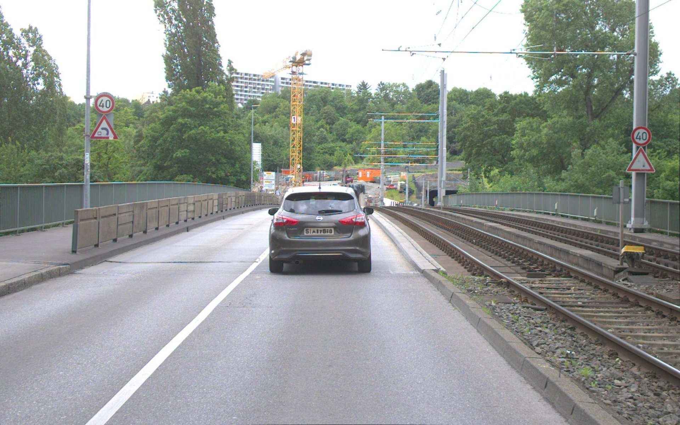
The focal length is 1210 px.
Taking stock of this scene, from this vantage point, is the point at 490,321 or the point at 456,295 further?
the point at 456,295

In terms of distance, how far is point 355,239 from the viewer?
19.9m

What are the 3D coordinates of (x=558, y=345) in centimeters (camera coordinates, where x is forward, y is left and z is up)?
(1171, -213, -131)

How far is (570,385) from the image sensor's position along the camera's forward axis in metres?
8.81

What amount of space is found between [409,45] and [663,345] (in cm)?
2367

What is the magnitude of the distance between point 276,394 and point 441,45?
27602 mm

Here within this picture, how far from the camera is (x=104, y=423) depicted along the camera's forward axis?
25.8 ft

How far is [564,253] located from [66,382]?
18445 millimetres

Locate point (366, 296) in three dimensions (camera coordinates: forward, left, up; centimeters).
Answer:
(1669, -39, -120)

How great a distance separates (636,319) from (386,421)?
790 centimetres

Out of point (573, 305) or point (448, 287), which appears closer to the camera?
point (573, 305)

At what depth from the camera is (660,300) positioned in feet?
52.4

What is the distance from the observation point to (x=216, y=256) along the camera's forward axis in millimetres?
24572

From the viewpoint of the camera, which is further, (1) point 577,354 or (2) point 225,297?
(2) point 225,297

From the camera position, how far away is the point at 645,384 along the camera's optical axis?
990cm

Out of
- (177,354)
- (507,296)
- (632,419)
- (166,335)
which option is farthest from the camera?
(507,296)

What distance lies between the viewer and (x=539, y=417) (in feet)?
27.0

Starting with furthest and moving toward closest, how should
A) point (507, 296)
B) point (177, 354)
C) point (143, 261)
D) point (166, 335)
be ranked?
point (143, 261) > point (507, 296) > point (166, 335) > point (177, 354)

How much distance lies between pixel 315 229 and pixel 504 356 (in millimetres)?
9042

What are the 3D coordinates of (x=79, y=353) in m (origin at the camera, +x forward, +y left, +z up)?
(11.00, 2.34, -1.31)

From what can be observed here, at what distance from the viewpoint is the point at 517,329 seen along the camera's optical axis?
1233cm

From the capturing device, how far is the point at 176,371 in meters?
9.95

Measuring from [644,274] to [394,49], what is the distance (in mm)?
16873
